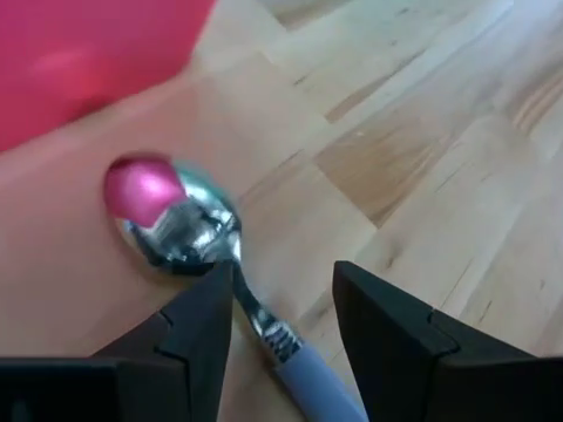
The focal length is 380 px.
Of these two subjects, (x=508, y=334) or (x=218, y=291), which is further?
(x=508, y=334)

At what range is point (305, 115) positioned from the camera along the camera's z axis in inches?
6.33

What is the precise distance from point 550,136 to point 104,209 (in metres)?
0.234

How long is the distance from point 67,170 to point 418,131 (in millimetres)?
149

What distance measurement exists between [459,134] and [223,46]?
0.395 feet

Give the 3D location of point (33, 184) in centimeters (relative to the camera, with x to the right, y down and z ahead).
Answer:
(-7.5, -0.8, 10.9)

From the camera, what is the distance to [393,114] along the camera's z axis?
0.595ft

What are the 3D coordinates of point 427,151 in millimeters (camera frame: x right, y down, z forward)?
(66, -27, 179)

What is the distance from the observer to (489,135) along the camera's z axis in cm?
20.1

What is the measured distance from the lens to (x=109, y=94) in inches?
4.89

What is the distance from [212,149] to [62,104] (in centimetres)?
5.0

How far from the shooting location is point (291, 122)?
0.512 feet

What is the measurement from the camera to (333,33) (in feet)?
0.624

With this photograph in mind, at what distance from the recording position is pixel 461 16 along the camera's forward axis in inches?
9.50

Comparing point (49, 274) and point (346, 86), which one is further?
point (346, 86)

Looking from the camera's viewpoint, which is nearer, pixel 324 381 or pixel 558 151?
pixel 324 381

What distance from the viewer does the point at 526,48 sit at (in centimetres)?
25.3

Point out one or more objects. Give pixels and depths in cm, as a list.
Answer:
- purple-handled spoon (183, 230): 11.4 cm
